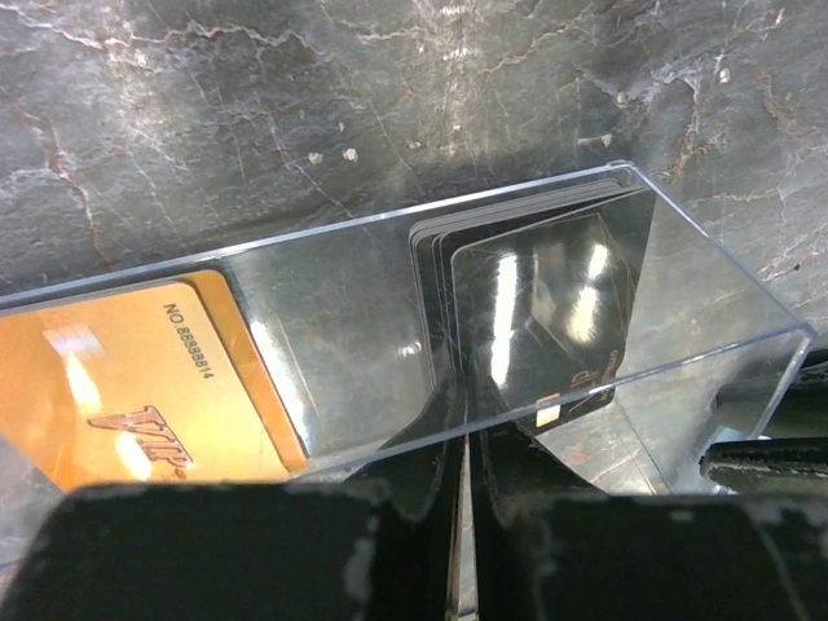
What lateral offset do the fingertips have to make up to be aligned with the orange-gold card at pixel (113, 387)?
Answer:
3.4 in to the left.
